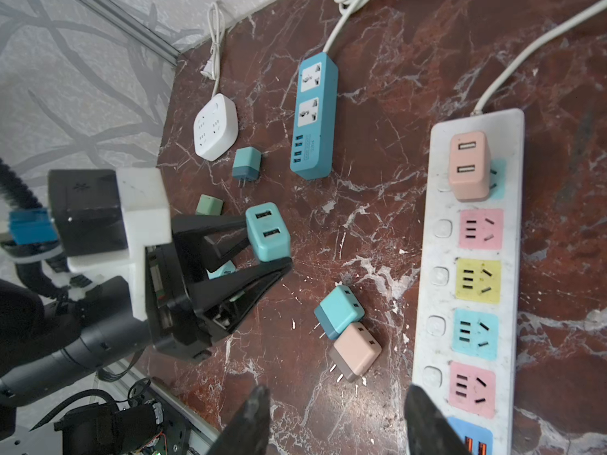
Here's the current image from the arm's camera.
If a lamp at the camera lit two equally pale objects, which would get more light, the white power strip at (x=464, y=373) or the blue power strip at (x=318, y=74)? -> the white power strip
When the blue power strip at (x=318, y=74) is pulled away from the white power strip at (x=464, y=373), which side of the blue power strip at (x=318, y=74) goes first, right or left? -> left
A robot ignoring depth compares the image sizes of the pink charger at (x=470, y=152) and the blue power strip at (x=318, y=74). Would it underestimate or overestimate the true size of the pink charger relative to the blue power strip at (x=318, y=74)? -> overestimate
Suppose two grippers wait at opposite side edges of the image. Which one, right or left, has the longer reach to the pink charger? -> left
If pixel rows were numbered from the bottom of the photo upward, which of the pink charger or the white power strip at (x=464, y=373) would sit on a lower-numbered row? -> the white power strip
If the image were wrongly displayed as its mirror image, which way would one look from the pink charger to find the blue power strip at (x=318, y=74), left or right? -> right
